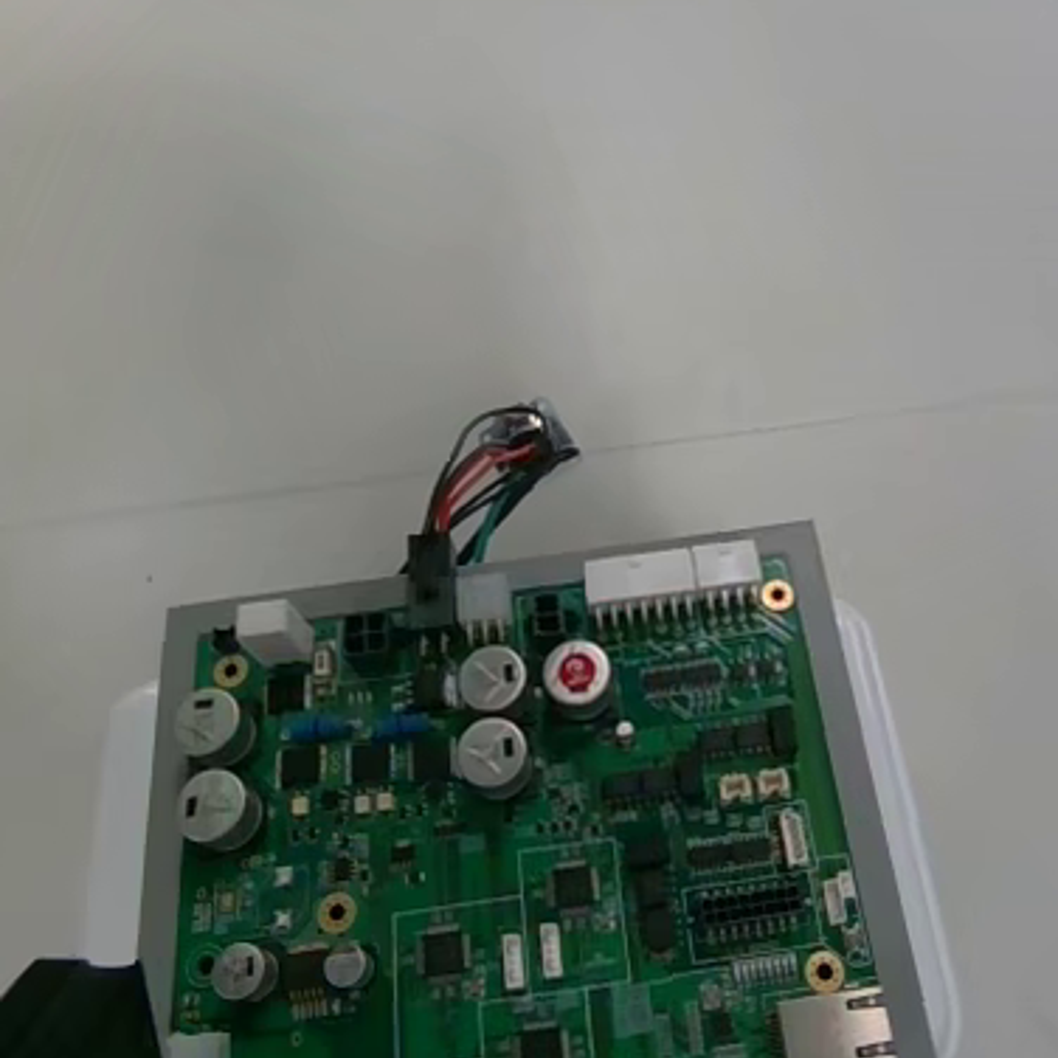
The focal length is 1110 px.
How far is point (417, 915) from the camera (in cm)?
28.1
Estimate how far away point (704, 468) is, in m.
0.519
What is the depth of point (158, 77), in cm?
67.5
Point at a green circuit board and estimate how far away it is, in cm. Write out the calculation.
Location: (676, 896)
Edges: (177, 924), (842, 821)
Size in the image = √((842 - 177)² + (924 - 821)²) = 673 px
True size ≈ 17.2 cm
Depth = focal length × true size / size in the image = 1110 × 17.2 / 673 = 28.4 cm
